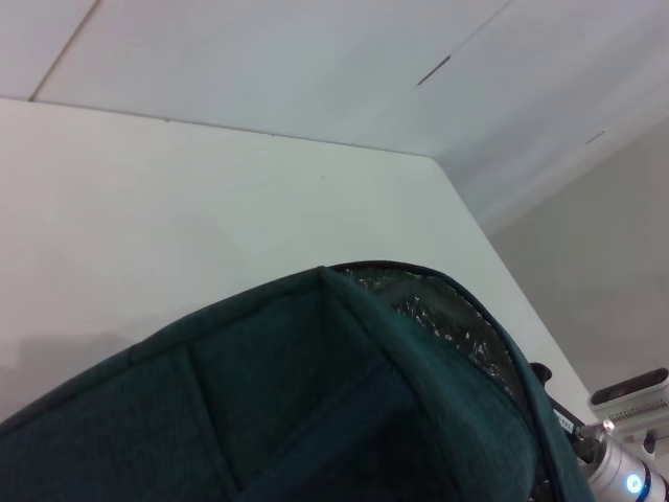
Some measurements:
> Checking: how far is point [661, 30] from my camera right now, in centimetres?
around 89.2 centimetres
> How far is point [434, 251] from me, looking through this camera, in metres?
around 0.745 metres
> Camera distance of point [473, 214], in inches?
around 55.7 inches
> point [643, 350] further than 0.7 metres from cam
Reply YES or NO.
YES
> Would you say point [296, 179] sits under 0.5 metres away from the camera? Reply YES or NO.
NO
